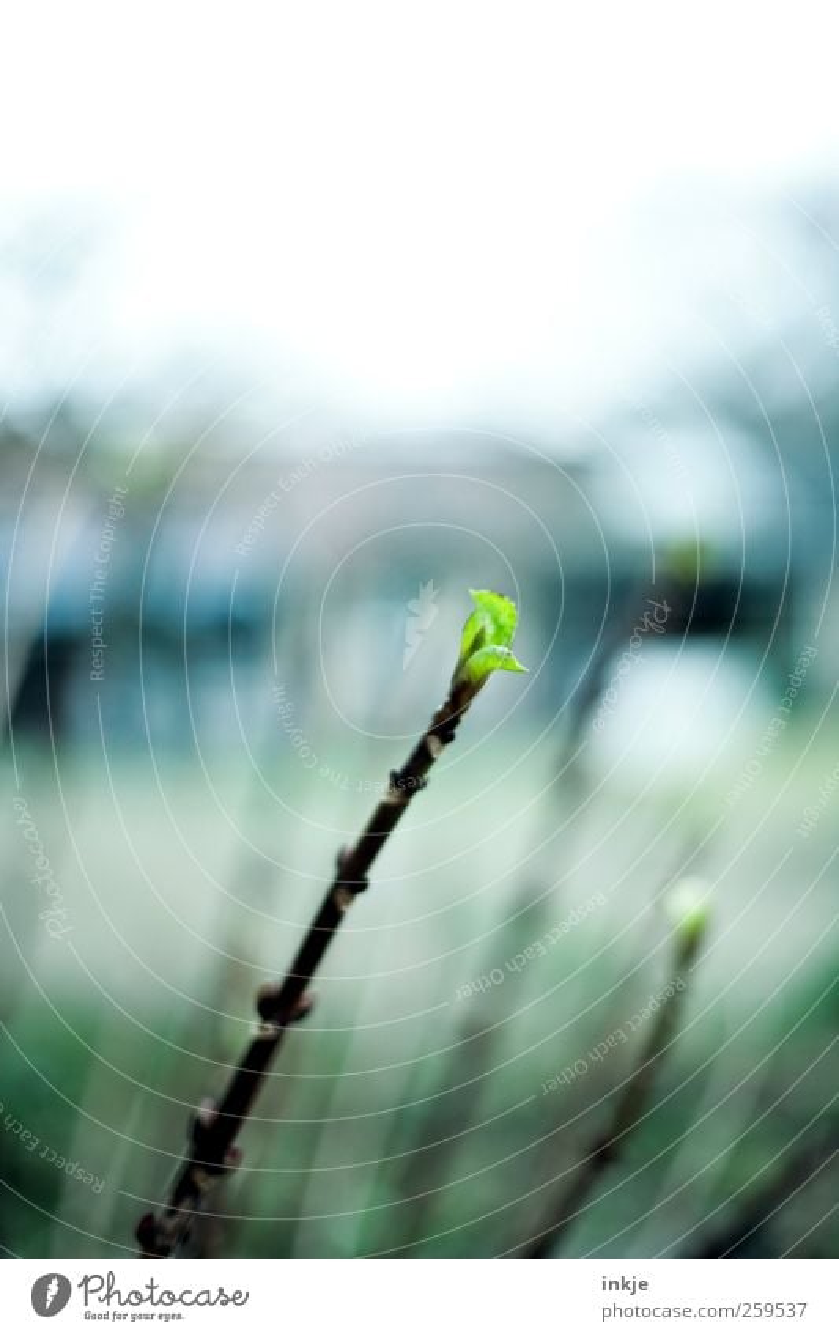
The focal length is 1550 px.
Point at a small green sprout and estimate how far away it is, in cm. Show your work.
Position in the image: (487, 639)
Opposite edges: (474, 690), (499, 594)
Size in pixels = √((499 − 474)² + (690 − 594)²) = 99 px
Actual size ≈ 2.0 cm
Distance = focal length × actual size ÷ size in pixels = 1550 × 2.0 ÷ 99 = 31.3 cm
